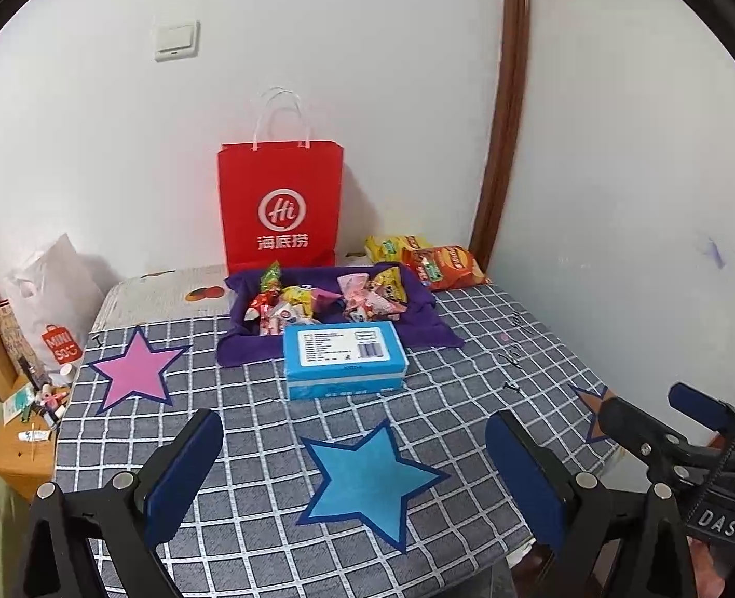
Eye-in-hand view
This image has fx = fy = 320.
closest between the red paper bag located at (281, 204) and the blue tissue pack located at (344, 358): The blue tissue pack.
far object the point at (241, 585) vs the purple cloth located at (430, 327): The purple cloth located at (430, 327).
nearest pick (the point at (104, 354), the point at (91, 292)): The point at (104, 354).
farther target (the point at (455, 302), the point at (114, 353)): The point at (455, 302).
